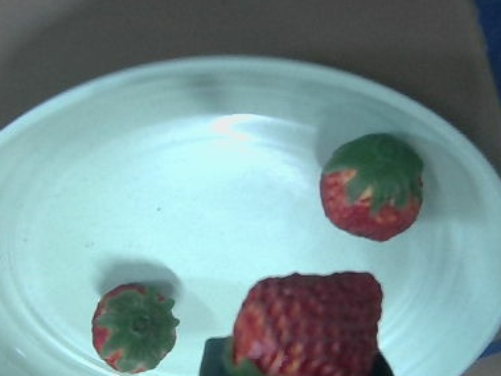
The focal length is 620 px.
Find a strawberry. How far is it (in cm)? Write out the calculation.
Location: (300, 351)
Edges: (228, 350), (377, 350)
Span in pixels = 377 - 228 = 149 px
Real span: about 3.3 cm
Depth = focal length * real span / span in pixels = 620 * 3.3 / 149 = 13.7 cm
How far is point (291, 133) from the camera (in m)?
0.18
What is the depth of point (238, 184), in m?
0.20
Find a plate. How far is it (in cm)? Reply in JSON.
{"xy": [168, 174], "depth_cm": 19.3}
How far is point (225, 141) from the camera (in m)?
0.18
